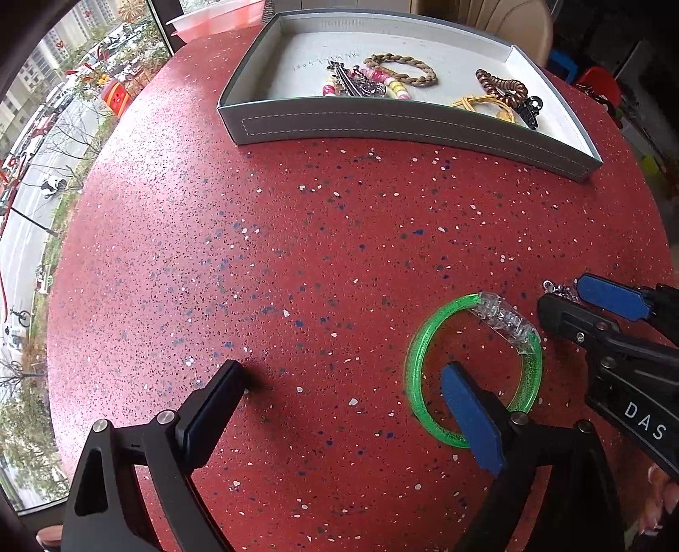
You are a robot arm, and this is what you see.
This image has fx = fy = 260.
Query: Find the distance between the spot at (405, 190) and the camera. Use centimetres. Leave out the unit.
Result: 13.6
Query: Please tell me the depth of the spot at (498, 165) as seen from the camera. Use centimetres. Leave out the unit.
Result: 14.4
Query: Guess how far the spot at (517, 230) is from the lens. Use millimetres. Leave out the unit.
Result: 132
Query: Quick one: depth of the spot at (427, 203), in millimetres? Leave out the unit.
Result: 135
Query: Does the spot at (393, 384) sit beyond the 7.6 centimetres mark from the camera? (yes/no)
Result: Yes.
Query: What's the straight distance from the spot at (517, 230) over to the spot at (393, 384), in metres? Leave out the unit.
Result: 0.118
